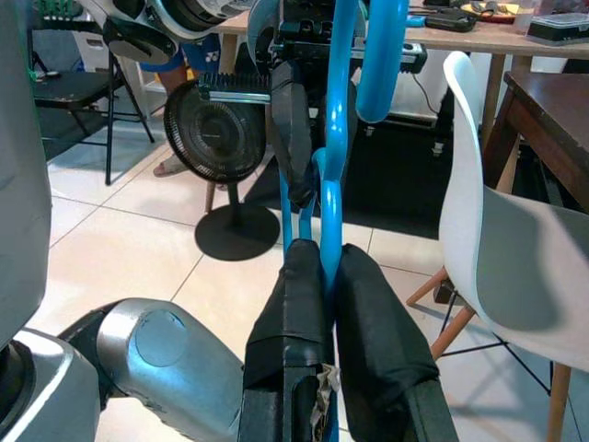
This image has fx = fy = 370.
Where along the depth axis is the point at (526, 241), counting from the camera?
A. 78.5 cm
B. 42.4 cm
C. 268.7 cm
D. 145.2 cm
A. 78.5 cm
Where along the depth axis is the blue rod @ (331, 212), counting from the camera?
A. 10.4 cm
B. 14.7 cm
A. 10.4 cm
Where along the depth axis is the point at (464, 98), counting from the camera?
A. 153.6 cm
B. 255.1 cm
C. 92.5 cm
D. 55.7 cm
D. 55.7 cm
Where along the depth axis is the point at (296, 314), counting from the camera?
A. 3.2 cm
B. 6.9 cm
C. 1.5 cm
B. 6.9 cm
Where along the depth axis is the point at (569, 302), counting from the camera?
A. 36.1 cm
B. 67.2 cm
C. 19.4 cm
B. 67.2 cm
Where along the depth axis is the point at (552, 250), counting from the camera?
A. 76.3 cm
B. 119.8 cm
A. 76.3 cm
